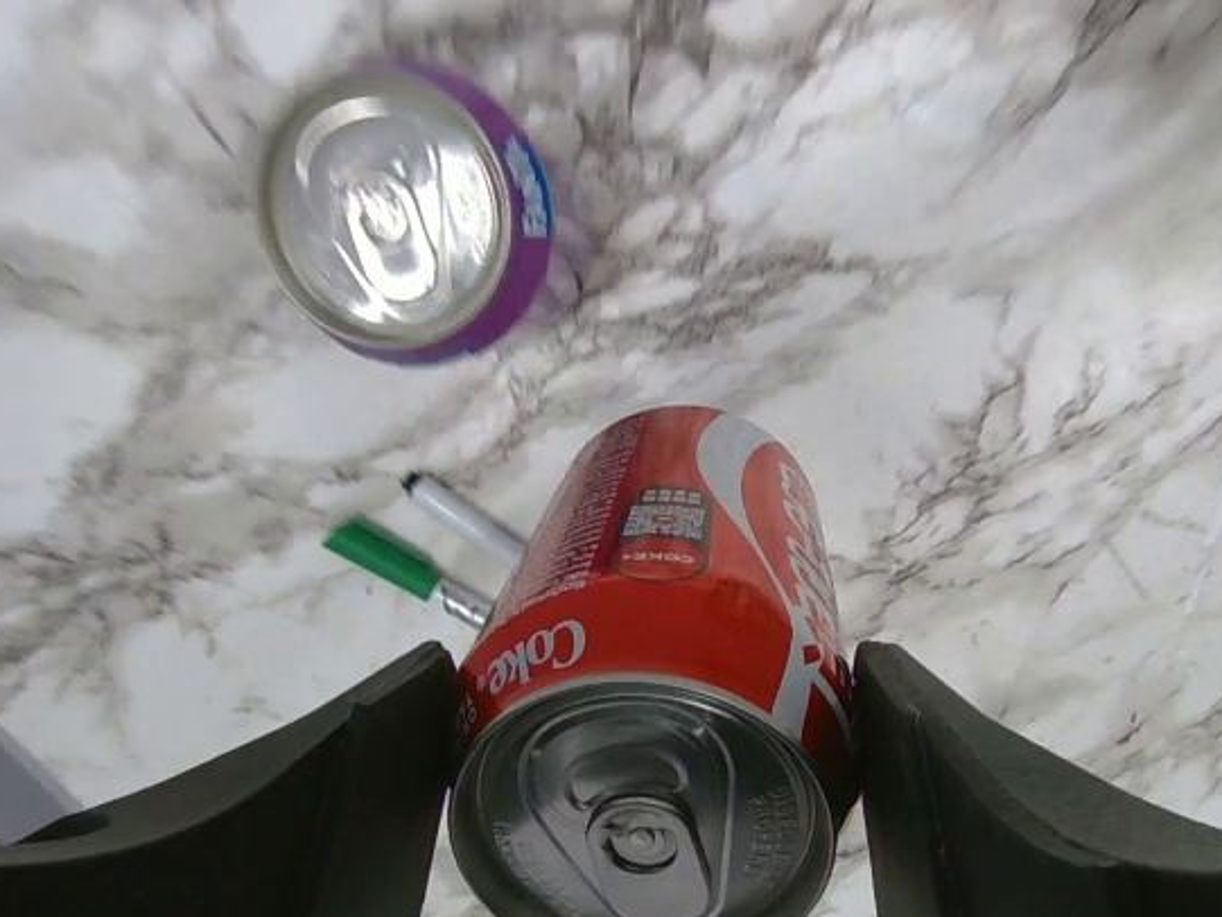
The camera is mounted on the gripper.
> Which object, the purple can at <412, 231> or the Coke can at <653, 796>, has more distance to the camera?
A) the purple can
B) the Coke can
A
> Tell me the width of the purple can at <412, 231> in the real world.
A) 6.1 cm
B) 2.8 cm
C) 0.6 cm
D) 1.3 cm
A
